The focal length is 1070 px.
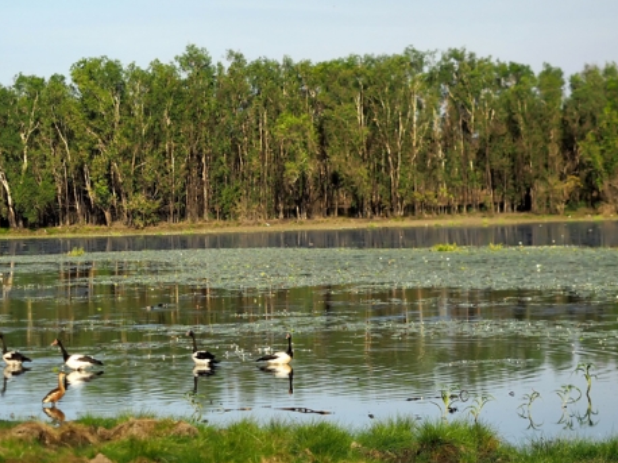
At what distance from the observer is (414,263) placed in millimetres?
49575

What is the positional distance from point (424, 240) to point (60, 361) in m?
52.4

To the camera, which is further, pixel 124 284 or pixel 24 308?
pixel 124 284

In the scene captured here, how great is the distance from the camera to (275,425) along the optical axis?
560 inches

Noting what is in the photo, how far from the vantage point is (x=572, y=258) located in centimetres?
4953

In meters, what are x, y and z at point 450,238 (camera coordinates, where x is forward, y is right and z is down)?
(76.78, 10.02, 0.46)

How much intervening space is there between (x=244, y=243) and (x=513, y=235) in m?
19.4

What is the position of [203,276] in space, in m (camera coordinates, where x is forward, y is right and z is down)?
(45.99, -4.56, 1.91)

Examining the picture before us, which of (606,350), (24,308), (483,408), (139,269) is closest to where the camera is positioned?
(483,408)

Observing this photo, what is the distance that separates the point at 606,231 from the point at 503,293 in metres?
44.9

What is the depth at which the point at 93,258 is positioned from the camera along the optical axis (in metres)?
63.2

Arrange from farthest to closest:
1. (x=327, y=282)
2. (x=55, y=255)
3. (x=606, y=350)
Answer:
(x=55, y=255) → (x=327, y=282) → (x=606, y=350)

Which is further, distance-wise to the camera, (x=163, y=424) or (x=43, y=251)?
(x=43, y=251)

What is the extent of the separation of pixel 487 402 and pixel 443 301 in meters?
15.6

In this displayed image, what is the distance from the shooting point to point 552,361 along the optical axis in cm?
2185

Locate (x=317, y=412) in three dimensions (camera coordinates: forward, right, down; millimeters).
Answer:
(17064, 132, 2847)

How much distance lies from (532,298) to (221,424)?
19093 mm

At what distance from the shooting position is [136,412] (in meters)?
17.1

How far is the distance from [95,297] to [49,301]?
1634mm

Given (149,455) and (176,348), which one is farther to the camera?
(176,348)

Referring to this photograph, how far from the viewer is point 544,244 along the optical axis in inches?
2456

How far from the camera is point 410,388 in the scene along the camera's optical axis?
19.3 meters

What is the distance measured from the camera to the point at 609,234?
73210 millimetres
